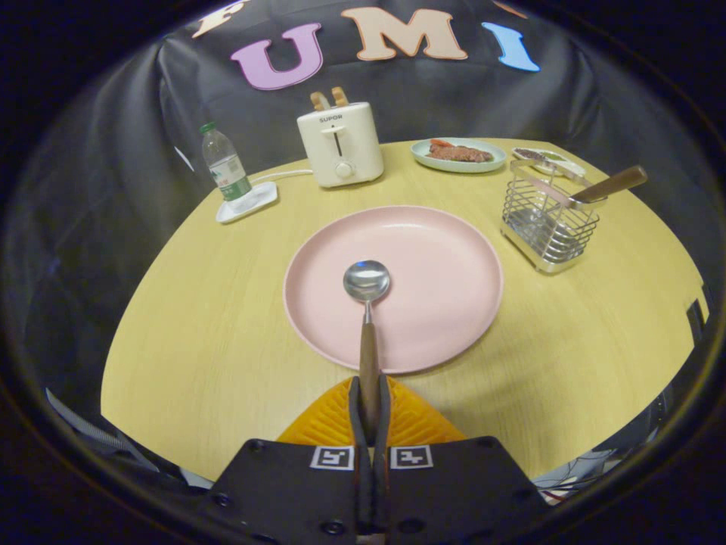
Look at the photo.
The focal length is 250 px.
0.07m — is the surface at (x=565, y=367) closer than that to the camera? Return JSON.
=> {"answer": false}
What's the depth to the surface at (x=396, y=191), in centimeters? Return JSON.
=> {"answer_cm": 38.7}
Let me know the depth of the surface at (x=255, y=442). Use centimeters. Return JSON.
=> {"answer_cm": 6.2}
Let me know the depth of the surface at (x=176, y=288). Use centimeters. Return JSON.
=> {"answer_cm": 32.7}
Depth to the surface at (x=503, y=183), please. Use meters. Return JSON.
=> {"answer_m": 0.358}
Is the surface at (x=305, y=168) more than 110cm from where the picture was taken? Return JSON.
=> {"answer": false}
